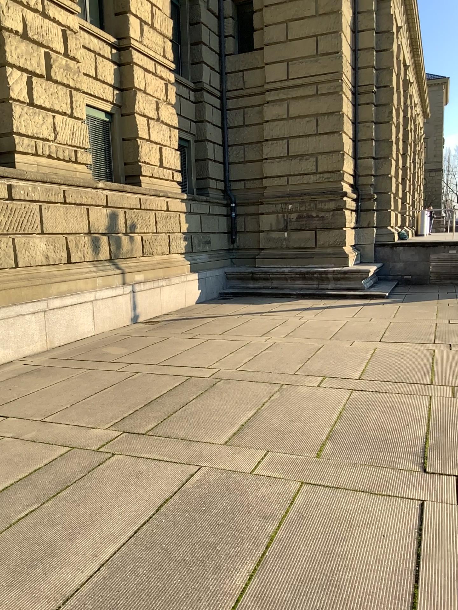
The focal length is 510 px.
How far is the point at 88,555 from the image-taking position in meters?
2.63

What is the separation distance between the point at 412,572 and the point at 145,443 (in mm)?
2243

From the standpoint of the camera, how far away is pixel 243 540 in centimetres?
269

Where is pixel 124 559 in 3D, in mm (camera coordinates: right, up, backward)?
(-530, -1334, -2574)

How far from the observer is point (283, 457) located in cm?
369

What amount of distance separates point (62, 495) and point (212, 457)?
1.08m

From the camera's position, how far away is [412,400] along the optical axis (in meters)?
4.66

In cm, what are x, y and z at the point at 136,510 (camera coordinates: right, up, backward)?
(-56, -128, -305)

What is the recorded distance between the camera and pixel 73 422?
14.6 ft

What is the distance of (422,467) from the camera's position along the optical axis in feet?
11.2

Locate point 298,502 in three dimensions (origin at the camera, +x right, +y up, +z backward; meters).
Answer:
(0.42, -1.24, -3.06)

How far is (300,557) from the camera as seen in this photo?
2.55 meters

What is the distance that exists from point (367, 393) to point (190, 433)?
1.83 metres

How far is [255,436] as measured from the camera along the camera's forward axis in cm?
411

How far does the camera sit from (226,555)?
2.58 m
